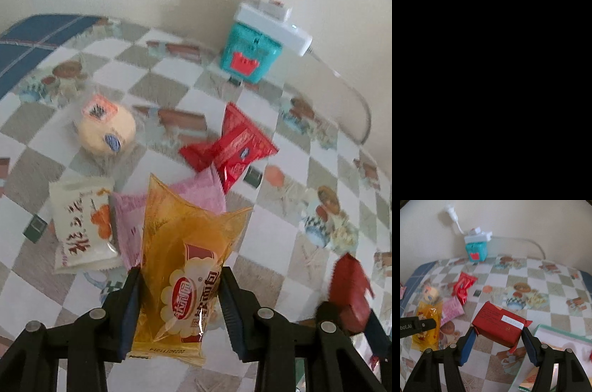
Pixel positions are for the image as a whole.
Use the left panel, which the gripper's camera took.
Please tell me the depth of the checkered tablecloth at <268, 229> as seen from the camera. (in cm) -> 23.3cm
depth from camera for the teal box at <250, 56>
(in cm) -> 27.2cm
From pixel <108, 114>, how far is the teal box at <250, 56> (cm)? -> 23.0cm
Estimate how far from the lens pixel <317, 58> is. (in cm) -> 28.1cm
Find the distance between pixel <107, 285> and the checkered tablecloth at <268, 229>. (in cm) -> 17.7cm
